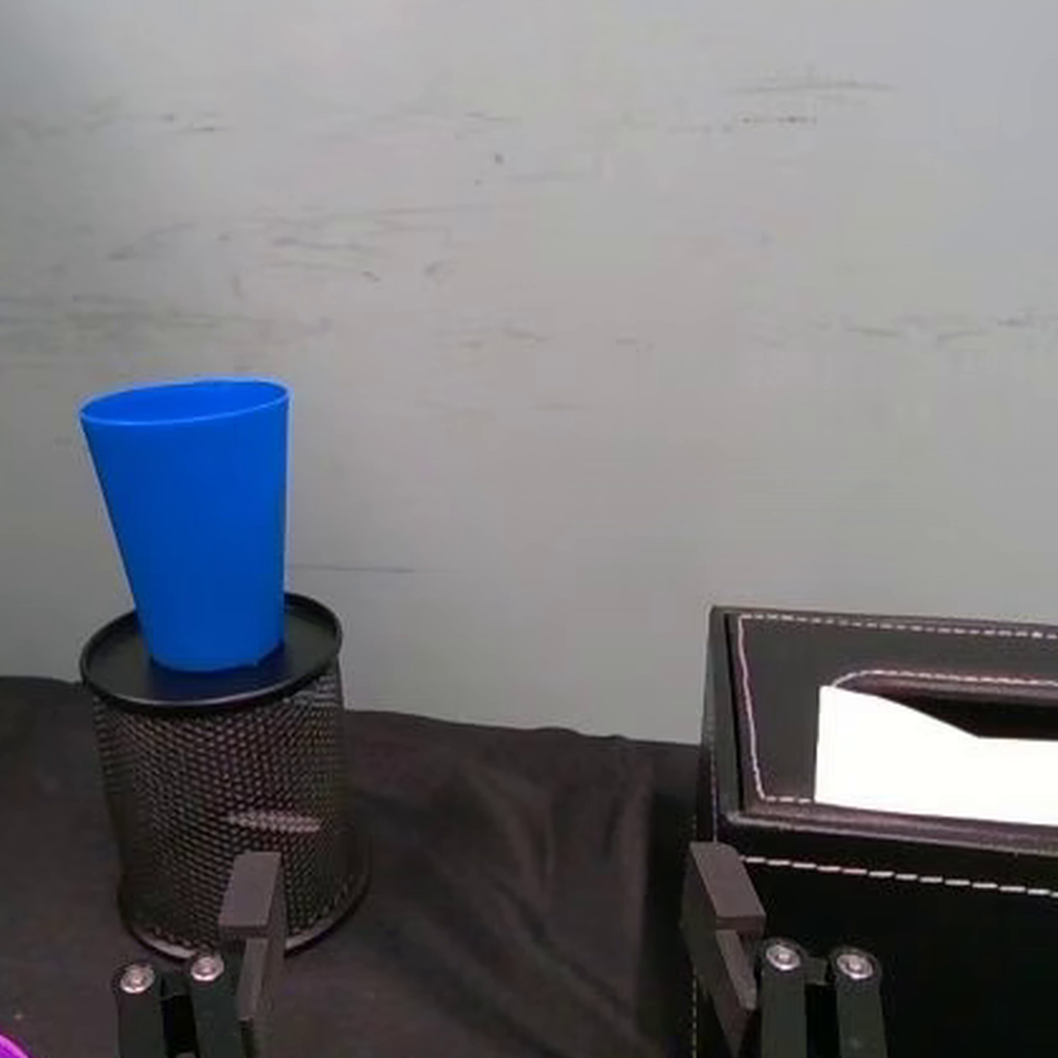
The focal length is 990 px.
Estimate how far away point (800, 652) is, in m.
0.31
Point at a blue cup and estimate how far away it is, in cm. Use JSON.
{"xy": [189, 453], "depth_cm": 27.2}
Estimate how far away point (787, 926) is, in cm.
23.1
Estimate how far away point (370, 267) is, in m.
0.69
